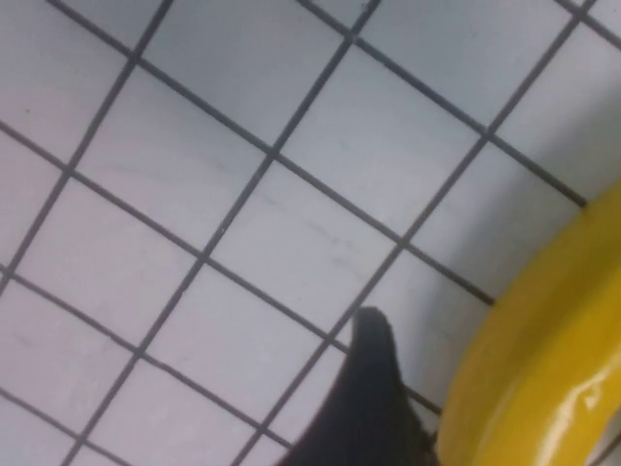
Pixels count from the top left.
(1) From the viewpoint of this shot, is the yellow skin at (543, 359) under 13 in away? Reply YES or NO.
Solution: YES.
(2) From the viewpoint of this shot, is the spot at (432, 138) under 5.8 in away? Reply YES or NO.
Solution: NO.
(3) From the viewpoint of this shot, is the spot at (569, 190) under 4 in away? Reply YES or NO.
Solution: NO.
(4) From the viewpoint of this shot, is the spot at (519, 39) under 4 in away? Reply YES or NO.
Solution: NO.
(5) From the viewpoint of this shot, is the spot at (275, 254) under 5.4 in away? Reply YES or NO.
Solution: NO.
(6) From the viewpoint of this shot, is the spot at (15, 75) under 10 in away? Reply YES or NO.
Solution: YES.
